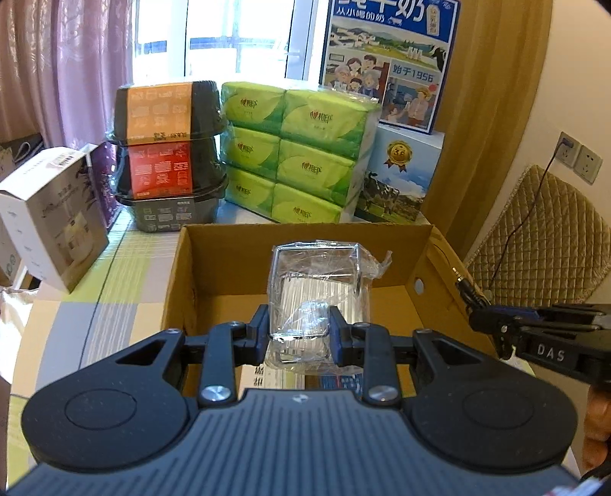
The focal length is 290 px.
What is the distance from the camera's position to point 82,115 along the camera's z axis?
97.1 cm

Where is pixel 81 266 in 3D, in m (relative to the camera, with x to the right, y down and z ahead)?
(-0.357, 0.039, 0.365)

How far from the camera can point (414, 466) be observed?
3.7 centimetres

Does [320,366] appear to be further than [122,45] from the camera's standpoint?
No

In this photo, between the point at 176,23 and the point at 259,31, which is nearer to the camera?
the point at 176,23

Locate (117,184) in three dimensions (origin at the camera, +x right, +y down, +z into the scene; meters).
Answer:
(-0.307, -0.099, 0.402)

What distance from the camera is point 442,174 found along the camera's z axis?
27.97 inches

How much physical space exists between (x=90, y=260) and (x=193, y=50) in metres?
1.306

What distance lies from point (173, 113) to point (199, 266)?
22.6 cm

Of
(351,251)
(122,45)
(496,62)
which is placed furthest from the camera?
(122,45)

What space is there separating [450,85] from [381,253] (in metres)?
0.481

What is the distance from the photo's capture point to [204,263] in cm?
34.8

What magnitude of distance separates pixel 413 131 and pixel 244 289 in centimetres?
40.5

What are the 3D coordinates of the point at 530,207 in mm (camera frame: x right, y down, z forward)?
(705, -110, 660)

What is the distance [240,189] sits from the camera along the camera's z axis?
0.543 meters

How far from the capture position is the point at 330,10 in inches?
14.08

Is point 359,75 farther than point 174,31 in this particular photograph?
No

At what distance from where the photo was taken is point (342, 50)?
40.4 cm

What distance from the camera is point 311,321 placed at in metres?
0.153

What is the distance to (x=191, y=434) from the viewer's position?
0.148 ft

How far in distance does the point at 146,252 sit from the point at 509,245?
38.79 inches

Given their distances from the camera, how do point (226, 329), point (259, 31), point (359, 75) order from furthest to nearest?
point (259, 31) > point (359, 75) > point (226, 329)

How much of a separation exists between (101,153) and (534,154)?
1148 mm
